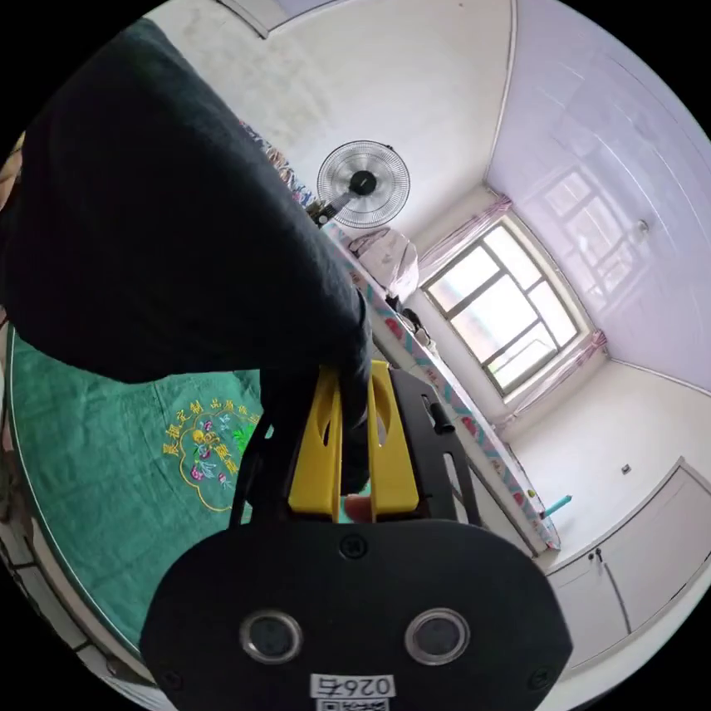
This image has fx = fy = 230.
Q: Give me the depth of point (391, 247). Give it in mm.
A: 2139 millimetres
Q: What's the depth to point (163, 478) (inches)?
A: 9.9 inches
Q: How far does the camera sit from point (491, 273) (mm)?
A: 2683 millimetres
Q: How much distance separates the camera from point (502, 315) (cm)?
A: 272.0 centimetres
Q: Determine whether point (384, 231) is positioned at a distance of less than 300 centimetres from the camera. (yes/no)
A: yes
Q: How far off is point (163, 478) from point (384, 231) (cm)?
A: 250.7 centimetres
